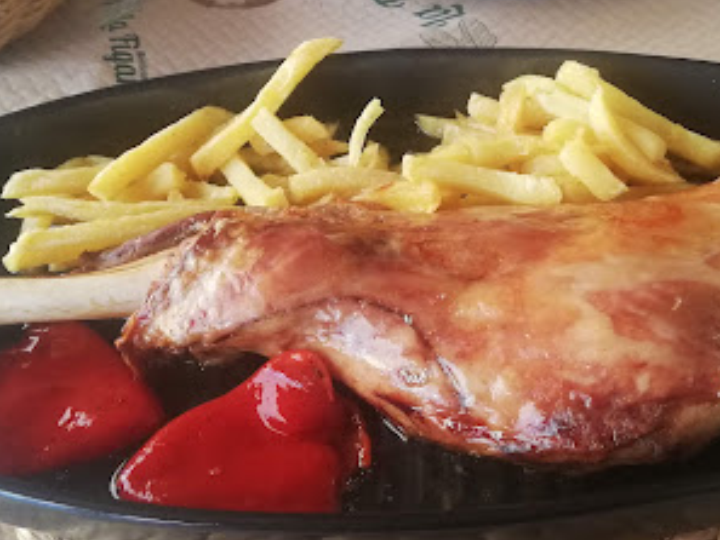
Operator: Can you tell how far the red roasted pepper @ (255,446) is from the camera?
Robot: 45.5cm.
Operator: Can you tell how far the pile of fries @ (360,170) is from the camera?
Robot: 52.9cm.
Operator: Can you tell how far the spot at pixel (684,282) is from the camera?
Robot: 44.9cm.
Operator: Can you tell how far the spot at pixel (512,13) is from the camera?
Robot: 67.8cm.
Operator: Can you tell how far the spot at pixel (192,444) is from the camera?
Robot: 45.4cm.
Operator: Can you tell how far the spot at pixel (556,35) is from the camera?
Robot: 66.7cm.
